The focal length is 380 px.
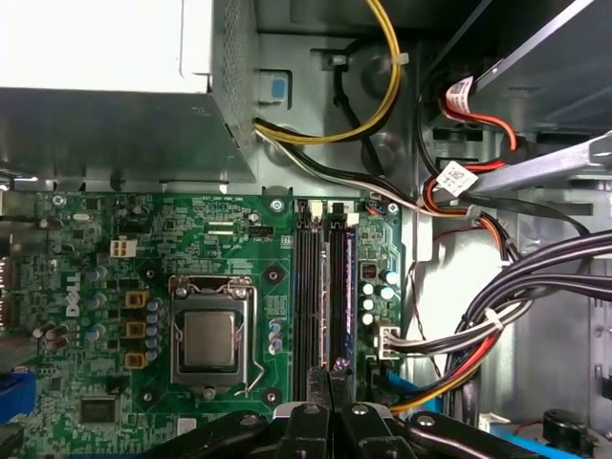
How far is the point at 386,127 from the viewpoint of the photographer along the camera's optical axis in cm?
25.2

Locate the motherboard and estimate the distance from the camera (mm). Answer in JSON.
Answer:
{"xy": [119, 222], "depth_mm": 232}

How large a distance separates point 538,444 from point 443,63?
0.222 meters

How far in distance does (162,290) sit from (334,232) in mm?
111

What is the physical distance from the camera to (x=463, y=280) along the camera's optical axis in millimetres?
258

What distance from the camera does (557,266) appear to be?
0.577 feet

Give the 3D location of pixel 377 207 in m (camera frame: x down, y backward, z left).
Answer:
(-0.017, -0.234, -0.045)

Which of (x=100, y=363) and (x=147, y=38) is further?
(x=100, y=363)

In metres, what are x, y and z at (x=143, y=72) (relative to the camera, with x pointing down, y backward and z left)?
(-0.040, -0.094, 0.040)

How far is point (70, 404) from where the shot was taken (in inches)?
8.97

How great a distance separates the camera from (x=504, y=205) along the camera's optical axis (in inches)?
6.97

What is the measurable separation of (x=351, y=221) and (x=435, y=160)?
0.078 m

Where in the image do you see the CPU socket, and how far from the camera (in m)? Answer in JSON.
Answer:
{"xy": [211, 335], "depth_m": 0.227}

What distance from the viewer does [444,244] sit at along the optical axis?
0.845 ft

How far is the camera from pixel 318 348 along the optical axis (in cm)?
23.2

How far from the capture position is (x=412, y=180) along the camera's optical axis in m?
0.251

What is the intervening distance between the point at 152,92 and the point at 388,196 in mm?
164

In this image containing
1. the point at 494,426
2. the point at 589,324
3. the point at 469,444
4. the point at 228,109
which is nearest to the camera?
the point at 469,444

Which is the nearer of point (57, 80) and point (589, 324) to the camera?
point (57, 80)
